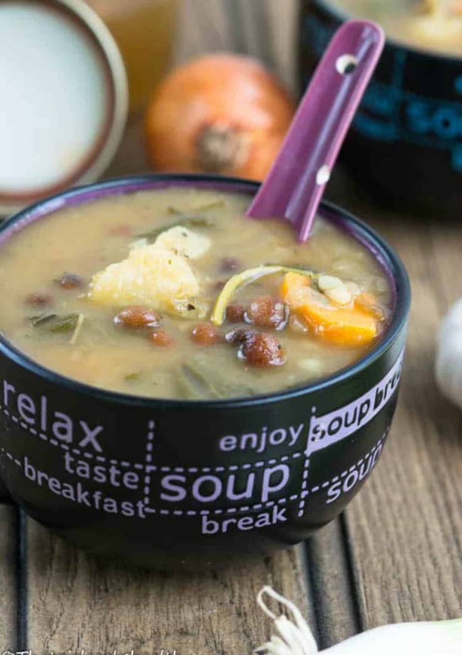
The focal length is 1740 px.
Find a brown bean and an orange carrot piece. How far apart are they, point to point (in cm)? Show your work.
Brown bean: pixel (138, 317), depth ≈ 48.7 cm
Orange carrot piece: pixel (327, 315), depth ≈ 48.8 cm
Difference in the image plane ≈ 5.3 cm
Depth difference = 48.8 − 48.7 = 0.1 cm
Distance = √(difference in the image plane² + depth difference²) = √(5.3² + 0.1²) = 5.3 cm
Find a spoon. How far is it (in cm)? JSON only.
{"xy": [319, 126], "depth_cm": 55.7}
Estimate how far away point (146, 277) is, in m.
0.50
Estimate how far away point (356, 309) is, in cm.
49.6
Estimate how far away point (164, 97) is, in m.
0.71
